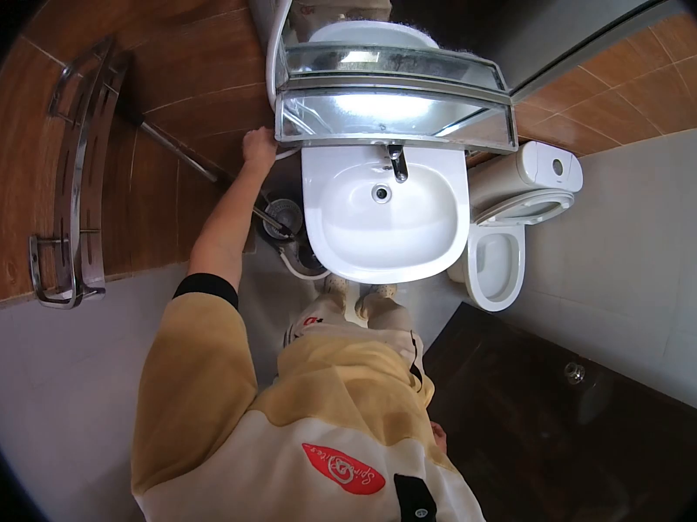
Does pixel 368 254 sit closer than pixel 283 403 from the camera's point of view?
No

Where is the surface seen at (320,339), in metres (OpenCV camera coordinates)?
(-0.061, 0.167, 0.550)

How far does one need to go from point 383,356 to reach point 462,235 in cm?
38.8

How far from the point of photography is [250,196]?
1.370 feet

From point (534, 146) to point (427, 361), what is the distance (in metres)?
1.183

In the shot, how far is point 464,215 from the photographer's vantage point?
0.662m

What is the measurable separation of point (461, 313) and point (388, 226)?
2.988 ft

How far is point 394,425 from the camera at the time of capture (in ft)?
0.995

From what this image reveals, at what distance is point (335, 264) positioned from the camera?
0.655 m

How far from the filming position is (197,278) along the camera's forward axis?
261 mm

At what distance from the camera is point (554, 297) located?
95.8 cm

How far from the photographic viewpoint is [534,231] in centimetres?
105.6

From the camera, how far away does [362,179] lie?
75.6 centimetres

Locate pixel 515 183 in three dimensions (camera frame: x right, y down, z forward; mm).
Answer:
(559, -261, 749)

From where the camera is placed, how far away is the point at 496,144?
0.456 m

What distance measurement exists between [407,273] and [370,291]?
795mm

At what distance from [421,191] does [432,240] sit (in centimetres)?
14.8

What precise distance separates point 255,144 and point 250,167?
0.229ft

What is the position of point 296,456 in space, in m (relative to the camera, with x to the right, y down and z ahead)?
(-0.042, 0.153, 0.166)

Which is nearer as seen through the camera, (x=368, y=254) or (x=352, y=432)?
(x=352, y=432)
